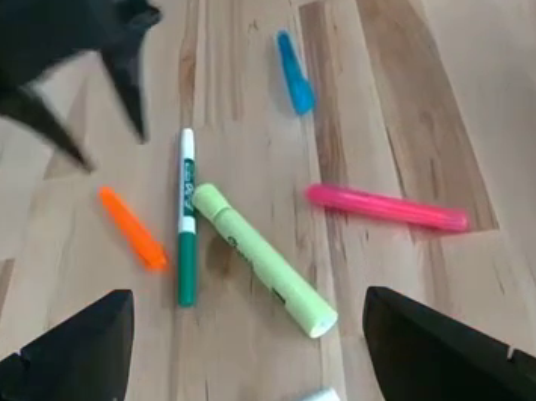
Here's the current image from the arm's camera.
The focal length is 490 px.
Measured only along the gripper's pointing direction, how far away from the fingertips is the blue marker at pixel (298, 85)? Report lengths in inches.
Around 10.3 in to go.
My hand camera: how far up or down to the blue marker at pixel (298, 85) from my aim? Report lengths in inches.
The blue marker at pixel (298, 85) is 1.0 in up.
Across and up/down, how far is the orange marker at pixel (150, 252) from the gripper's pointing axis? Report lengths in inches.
Aligning the claw with the orange marker at pixel (150, 252) in the gripper frame takes 1.9 in to the left and 2.8 in down.
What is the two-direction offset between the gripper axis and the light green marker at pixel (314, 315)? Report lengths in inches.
Move 1.7 in to the right and 2.9 in down.
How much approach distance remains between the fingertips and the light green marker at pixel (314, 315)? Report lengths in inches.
4.7 in in the pointing direction.
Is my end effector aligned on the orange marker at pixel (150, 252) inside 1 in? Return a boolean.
False
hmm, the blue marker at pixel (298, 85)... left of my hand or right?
right
